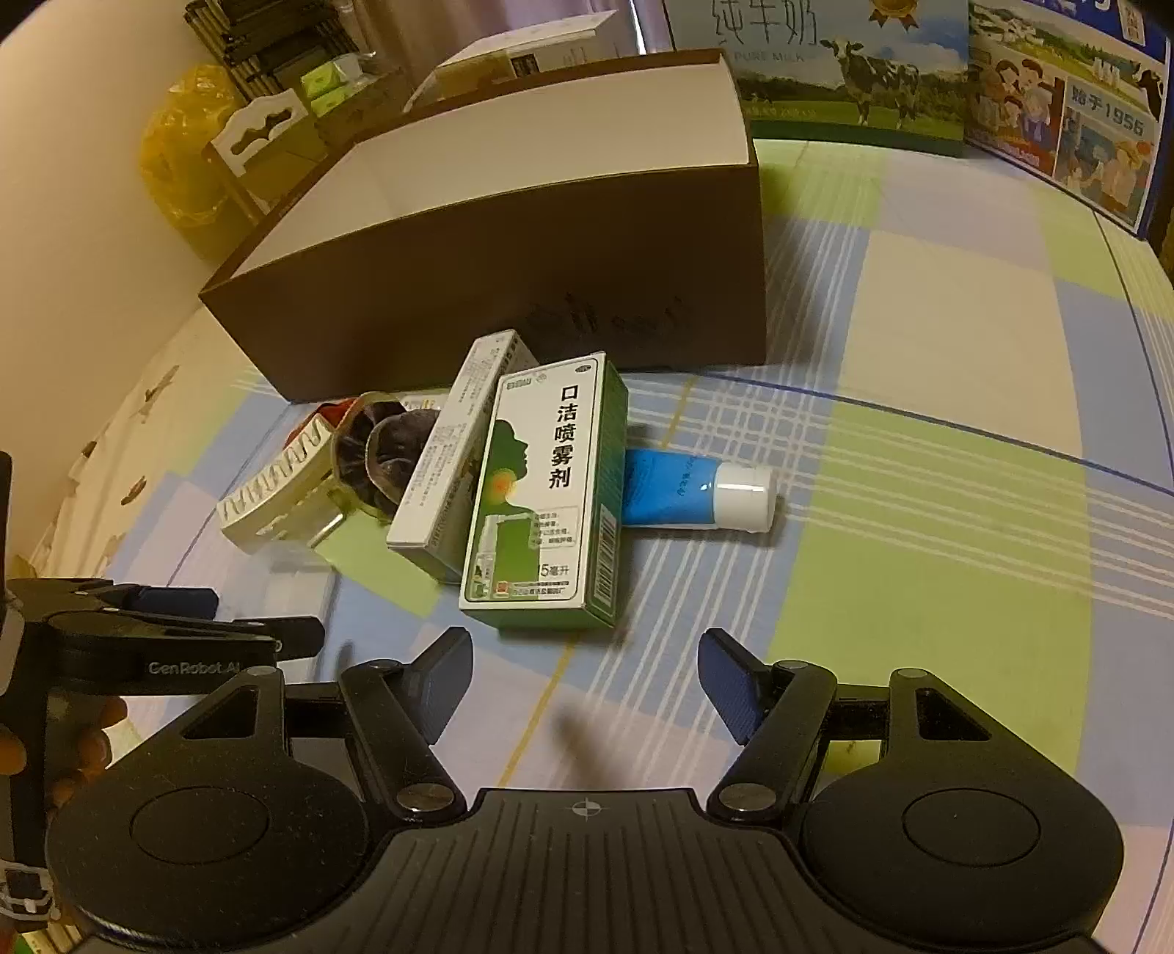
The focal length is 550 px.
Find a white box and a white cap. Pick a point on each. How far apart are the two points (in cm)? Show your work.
White box: pixel (430, 525), depth ≈ 22.4 cm
White cap: pixel (743, 492), depth ≈ 21.2 cm
Gap across the image ≈ 12.8 cm
Depth gap = 22.4 − 21.2 = 1.2 cm
Total distance = √(gap across the image² + depth gap²) = √(12.8² + 1.2²) = 12.9 cm
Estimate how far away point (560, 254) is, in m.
0.24
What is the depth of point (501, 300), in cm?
26.6
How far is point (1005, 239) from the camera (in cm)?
28.7
